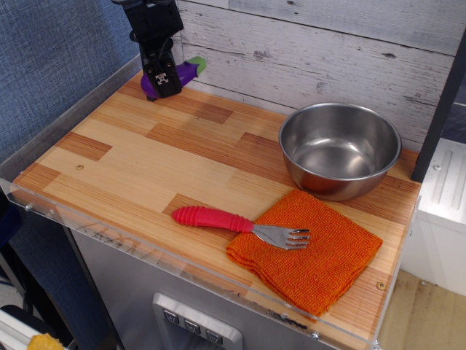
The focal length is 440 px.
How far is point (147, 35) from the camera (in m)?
0.427
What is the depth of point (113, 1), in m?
0.398
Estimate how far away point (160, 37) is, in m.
0.426
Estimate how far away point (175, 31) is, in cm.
42.9
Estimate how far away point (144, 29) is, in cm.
42.2
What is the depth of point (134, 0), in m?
0.393
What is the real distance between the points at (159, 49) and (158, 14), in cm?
3.3
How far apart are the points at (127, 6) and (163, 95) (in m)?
0.099
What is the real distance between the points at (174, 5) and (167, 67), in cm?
5.8
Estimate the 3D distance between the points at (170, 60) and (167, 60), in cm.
0.4
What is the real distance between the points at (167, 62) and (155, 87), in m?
0.032
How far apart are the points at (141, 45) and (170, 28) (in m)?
0.033
